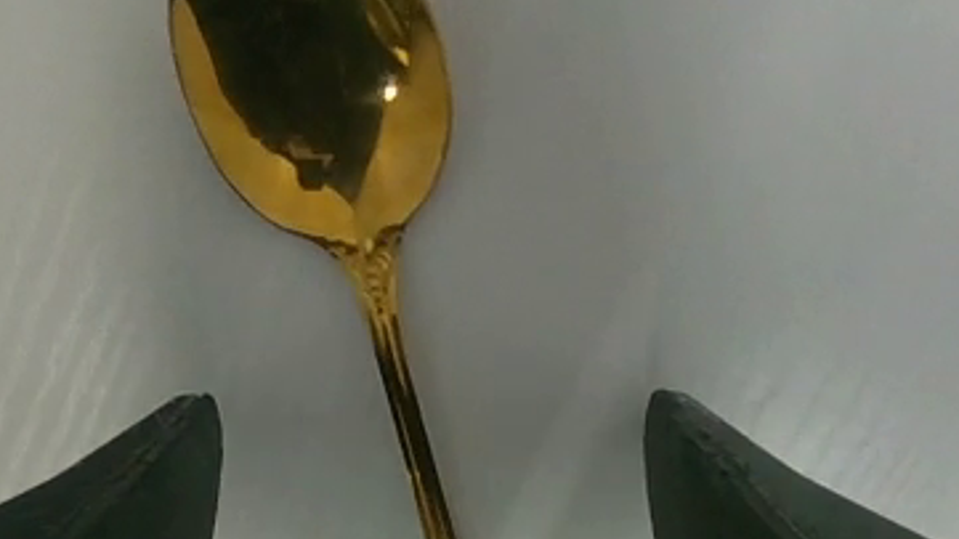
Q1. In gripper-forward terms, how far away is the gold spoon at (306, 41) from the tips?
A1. Around 0.023 m.

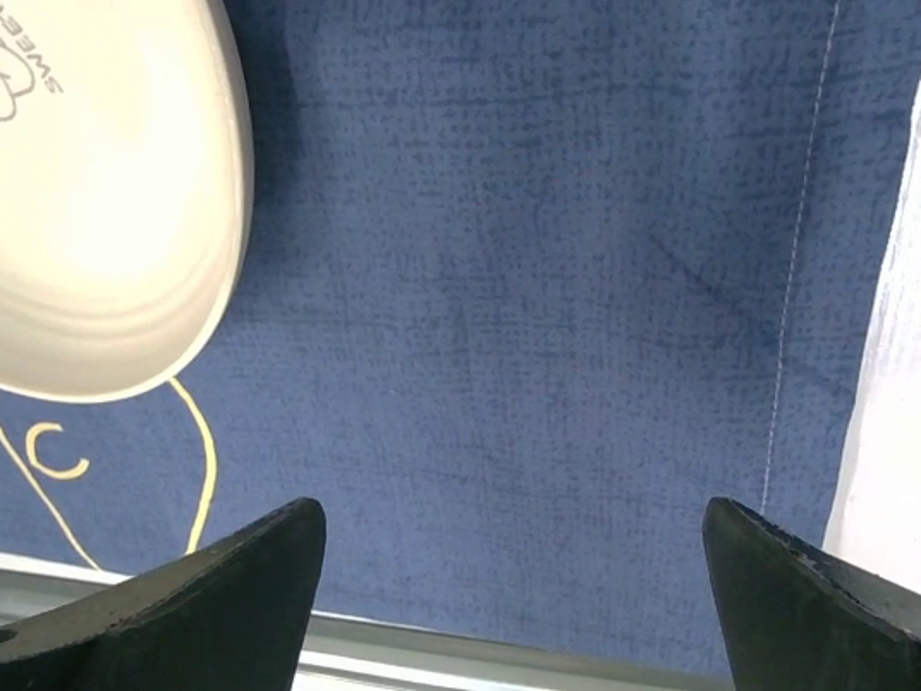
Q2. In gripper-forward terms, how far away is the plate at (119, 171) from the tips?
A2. Around 0.102 m.

